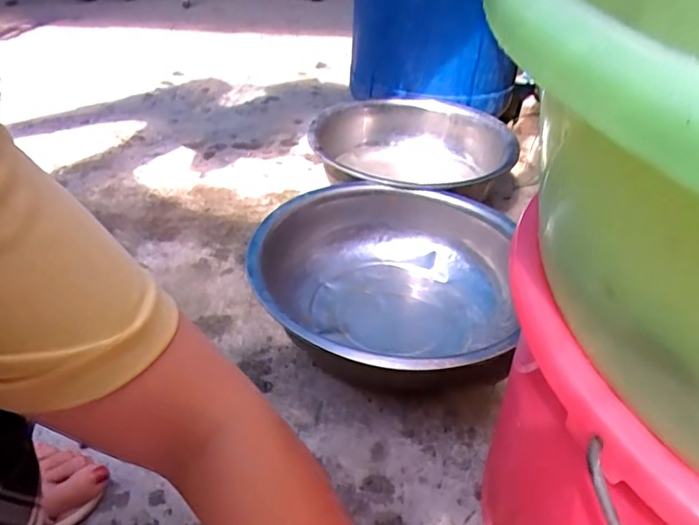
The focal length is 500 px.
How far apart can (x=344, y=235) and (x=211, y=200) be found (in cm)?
33.3

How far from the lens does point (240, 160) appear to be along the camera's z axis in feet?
3.728

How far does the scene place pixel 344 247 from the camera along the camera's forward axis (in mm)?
787

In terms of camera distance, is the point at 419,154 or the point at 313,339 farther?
the point at 419,154

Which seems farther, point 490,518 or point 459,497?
point 459,497

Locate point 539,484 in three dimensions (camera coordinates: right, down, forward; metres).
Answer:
(0.128, 0.149, 0.338)

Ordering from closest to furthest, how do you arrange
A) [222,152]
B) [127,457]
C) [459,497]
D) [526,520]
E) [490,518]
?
[127,457], [526,520], [490,518], [459,497], [222,152]

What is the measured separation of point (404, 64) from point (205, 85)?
2.410ft

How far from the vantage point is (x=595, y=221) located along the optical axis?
17.7cm

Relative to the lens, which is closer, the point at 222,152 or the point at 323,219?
the point at 323,219

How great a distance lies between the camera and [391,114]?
1.085 m

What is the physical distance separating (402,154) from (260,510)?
91.7 centimetres

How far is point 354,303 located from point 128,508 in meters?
0.388

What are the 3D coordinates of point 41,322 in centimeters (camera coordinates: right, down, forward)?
(-11.1, 2.2, 18.2)

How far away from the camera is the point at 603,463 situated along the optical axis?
218 millimetres

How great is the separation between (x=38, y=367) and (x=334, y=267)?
23.34 inches

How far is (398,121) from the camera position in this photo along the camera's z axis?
109.7cm

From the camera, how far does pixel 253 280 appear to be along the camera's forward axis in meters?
0.582

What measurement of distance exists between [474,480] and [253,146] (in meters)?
0.936

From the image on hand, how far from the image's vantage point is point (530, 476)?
1.145 ft

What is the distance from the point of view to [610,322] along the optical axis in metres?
0.207

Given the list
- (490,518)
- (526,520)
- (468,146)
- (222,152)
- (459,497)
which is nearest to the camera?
(526,520)

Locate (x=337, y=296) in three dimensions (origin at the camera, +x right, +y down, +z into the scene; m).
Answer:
(-0.018, 0.051, 0.756)
